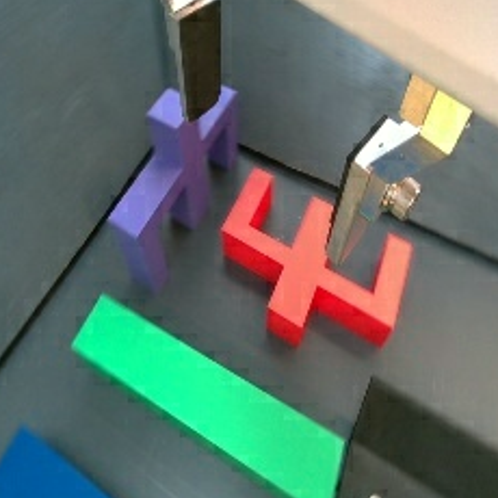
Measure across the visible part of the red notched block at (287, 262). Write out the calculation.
Physical size: about 15.5 cm
Edges: (221, 230), (396, 315)
Apparent size = sqrt((396 - 221)^2 + (315 - 230)^2) = 195 px
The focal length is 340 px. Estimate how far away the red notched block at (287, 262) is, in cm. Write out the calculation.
Depth = focal length * physical size / apparent size = 340 * 15.5 / 195 = 27.0 cm
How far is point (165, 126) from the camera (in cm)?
27.1
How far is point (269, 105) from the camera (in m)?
0.38
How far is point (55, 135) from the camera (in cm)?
32.0
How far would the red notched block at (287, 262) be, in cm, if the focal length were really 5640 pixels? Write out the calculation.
Depth = focal length * physical size / apparent size = 5640 * 15.5 / 195 = 448.3 cm
